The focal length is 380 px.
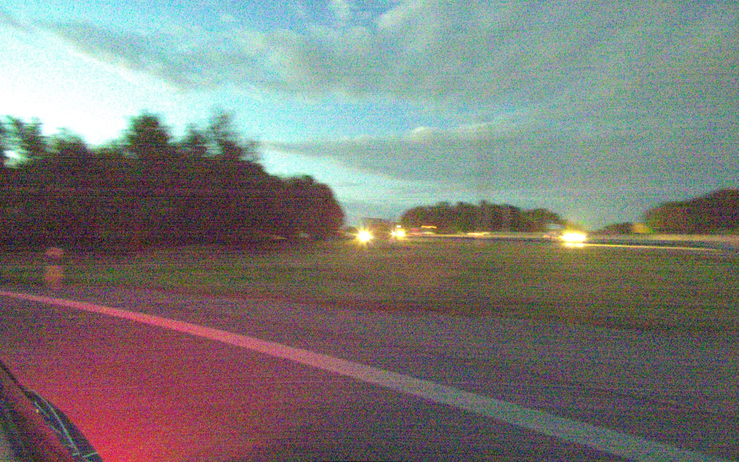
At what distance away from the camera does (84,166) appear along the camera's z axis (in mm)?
21661

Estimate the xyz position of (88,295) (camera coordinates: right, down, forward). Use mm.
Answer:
(-6127, 1434, 8558)

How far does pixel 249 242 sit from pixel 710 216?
96043mm

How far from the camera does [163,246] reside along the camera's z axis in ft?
61.8

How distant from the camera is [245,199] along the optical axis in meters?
21.1

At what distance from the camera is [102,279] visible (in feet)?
39.2

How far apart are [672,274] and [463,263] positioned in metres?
6.44

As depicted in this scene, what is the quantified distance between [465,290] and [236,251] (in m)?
16.0

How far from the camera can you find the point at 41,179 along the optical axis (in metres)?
19.5

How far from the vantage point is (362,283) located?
35.0 feet

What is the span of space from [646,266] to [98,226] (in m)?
22.0

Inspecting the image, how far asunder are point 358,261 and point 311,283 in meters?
5.85

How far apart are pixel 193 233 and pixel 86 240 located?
180 inches

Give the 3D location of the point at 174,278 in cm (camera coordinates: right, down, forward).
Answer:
(-590, 148, 1200)

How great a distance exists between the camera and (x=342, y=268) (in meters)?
13.9

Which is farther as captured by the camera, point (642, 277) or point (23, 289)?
point (23, 289)

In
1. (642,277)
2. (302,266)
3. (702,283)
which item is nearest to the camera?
(702,283)

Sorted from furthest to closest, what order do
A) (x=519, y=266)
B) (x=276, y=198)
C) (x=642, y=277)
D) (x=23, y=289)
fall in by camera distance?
(x=276, y=198)
(x=519, y=266)
(x=23, y=289)
(x=642, y=277)

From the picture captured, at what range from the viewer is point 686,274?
9634 mm

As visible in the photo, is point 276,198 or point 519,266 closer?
point 519,266

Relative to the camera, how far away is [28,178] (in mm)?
19006

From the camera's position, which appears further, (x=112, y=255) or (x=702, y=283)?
(x=112, y=255)

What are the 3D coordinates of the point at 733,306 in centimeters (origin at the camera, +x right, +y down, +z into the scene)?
(547, 110, 568)
